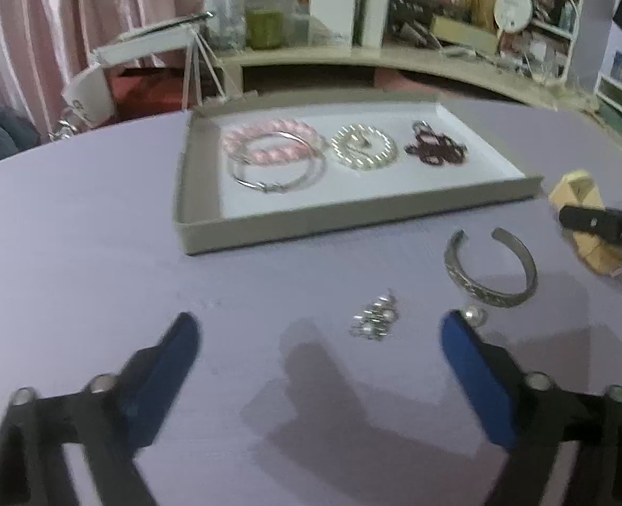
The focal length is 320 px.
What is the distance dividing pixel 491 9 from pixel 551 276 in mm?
1075

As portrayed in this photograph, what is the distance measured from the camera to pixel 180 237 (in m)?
0.183

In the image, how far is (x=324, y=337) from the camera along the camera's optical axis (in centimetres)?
16.2

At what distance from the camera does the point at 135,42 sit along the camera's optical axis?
0.453 m

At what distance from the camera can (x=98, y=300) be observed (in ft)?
0.558

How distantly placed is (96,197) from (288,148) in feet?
0.599

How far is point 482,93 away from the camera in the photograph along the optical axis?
640 millimetres

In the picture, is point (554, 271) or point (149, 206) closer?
point (554, 271)

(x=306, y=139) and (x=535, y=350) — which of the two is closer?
(x=535, y=350)

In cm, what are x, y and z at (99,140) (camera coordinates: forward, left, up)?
(31.6, 26.1, 13.1)

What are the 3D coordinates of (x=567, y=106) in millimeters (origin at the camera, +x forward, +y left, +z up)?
(550, -635, 351)

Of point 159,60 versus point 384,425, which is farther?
point 159,60

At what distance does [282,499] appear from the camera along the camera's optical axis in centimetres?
10.7

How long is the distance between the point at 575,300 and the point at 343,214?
0.179 meters

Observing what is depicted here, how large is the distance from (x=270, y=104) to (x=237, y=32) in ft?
1.397

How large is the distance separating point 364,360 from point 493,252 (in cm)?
12.5

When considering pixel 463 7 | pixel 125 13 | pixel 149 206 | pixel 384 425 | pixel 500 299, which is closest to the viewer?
pixel 384 425

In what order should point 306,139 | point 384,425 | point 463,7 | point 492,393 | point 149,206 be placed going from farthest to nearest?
1. point 463,7
2. point 306,139
3. point 149,206
4. point 384,425
5. point 492,393

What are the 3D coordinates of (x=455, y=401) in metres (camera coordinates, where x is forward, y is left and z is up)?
(0.135, -0.069, -0.074)

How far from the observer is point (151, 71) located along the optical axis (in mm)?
653

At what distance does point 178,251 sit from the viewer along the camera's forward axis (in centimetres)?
20.0

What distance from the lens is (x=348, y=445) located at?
12.4 centimetres

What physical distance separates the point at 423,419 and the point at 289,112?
1.015 ft
